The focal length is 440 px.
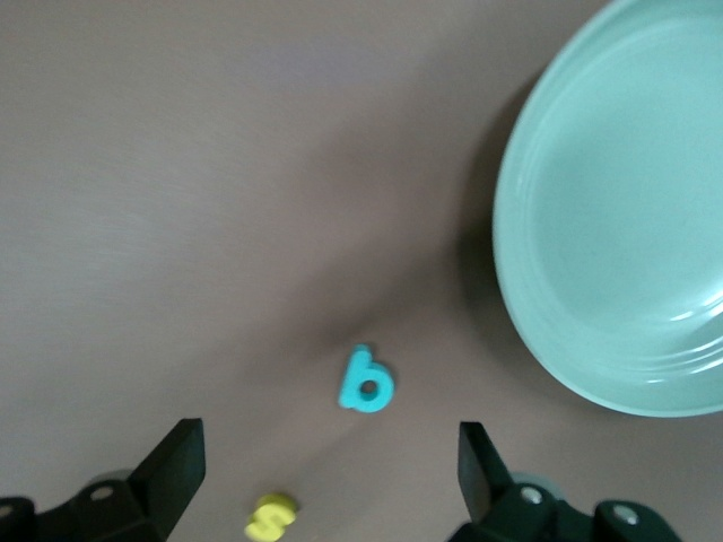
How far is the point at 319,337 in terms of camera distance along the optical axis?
21.7 cm

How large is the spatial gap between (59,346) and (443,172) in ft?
0.661

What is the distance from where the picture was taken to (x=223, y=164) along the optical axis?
0.639 feet

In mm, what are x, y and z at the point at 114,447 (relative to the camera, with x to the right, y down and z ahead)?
(-129, 90, 224)

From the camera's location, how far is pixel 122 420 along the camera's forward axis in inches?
8.68

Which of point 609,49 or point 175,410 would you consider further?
point 175,410

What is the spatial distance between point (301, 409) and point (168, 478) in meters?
0.106

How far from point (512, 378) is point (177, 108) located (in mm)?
207

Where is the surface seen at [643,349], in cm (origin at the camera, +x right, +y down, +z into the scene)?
(14.2, 3.9, 22.0)

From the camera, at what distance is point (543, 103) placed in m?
0.185

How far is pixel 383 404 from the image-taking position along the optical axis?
0.221 m

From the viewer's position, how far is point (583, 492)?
0.248 meters

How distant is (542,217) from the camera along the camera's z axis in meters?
0.203

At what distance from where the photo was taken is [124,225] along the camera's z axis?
19.8 cm

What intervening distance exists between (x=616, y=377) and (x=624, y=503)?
135 mm

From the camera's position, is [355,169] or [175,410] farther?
[175,410]

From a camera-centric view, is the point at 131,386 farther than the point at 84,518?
Yes

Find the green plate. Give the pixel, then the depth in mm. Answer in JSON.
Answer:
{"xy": [616, 216], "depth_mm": 207}
